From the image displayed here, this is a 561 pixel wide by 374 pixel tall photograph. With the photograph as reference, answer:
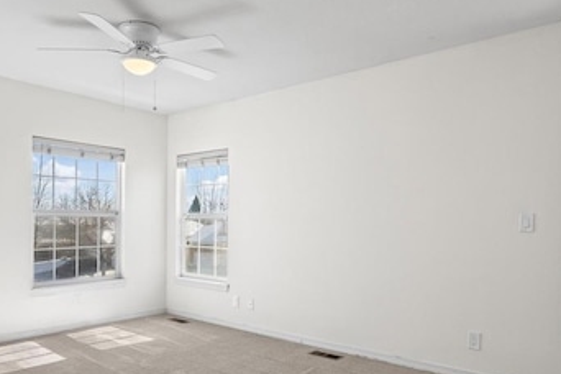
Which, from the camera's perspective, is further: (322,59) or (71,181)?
(71,181)

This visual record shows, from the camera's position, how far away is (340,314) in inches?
161

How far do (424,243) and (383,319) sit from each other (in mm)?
732

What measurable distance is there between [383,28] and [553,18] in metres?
1.08

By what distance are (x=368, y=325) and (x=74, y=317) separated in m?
2.99

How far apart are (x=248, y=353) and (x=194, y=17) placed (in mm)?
2755

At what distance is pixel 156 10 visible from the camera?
2.85 metres

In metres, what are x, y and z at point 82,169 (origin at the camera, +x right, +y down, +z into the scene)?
(-2.19, -0.18, 4.83)

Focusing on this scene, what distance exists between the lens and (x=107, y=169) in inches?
199

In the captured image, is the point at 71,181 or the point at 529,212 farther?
the point at 71,181

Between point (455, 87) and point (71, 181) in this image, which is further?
point (71, 181)

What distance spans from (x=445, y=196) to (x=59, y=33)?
121 inches

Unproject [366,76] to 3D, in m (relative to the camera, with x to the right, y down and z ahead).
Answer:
(0.73, -0.96, 4.08)

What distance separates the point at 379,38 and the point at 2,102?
11.1 feet

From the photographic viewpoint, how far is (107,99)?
4.87 meters

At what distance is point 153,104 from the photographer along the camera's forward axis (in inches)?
202

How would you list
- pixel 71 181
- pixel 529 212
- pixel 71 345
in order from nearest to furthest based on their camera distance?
pixel 529 212 → pixel 71 345 → pixel 71 181

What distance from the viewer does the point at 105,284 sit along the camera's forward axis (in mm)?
4826

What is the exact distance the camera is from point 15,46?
335 centimetres

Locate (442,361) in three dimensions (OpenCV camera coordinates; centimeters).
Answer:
(122, 134, 353)

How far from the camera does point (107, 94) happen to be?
184 inches

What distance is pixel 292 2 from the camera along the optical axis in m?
2.81

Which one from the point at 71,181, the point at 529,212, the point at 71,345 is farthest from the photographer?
the point at 71,181
